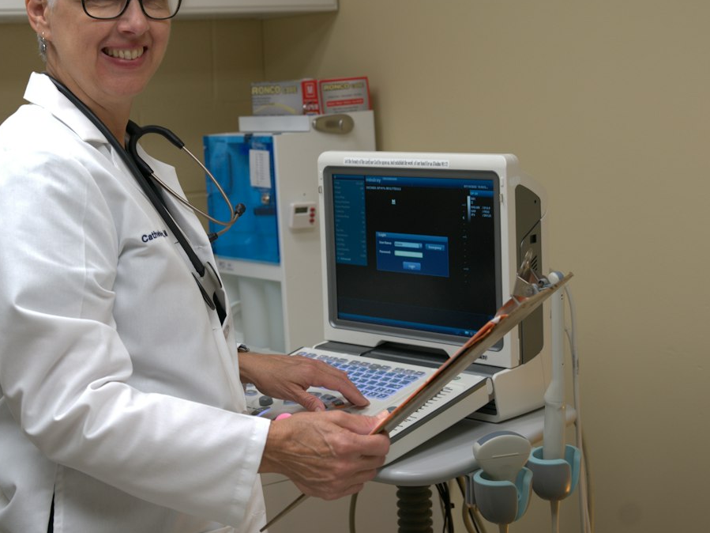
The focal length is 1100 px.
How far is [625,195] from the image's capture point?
2.04 m

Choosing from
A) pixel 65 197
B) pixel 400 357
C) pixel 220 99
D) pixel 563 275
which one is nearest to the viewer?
pixel 65 197

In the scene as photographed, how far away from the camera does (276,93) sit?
2.54 metres

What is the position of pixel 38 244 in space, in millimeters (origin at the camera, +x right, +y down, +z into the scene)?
(-331, -22, 1133)

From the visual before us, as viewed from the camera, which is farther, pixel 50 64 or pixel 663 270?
pixel 663 270

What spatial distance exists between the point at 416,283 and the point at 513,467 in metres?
0.41

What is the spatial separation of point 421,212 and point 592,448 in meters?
0.75

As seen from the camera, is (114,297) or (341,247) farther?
(341,247)

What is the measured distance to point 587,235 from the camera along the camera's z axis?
2112mm

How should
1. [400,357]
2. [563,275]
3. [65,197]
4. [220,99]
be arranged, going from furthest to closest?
[220,99] > [400,357] > [563,275] > [65,197]

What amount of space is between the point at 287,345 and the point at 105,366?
1362 mm

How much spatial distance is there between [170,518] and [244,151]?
52.4 inches

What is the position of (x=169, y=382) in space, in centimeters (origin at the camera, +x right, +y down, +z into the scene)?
(-21, 13, 127)

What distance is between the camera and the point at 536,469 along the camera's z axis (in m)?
1.41

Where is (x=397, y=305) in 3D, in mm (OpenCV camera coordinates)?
(65, 60, 1716)

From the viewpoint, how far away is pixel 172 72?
2.75 m

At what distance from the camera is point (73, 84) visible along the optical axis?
132cm

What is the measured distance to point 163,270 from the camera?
4.13 ft

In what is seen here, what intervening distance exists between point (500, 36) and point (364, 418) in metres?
1.19

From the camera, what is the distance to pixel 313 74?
2.77m

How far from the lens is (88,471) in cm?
117

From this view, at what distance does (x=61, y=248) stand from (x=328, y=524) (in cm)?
133

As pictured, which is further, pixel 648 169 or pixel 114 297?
pixel 648 169
